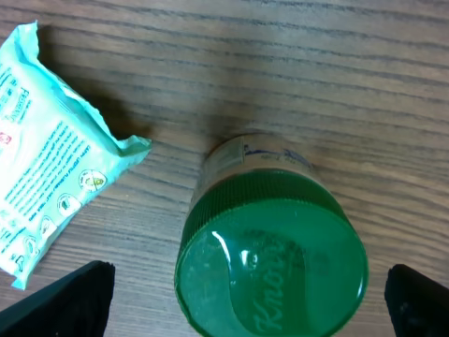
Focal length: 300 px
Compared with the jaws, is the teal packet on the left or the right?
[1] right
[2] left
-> 2
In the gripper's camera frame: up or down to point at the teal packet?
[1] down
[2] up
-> 2
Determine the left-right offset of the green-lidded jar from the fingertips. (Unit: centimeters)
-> right 0.7 centimetres
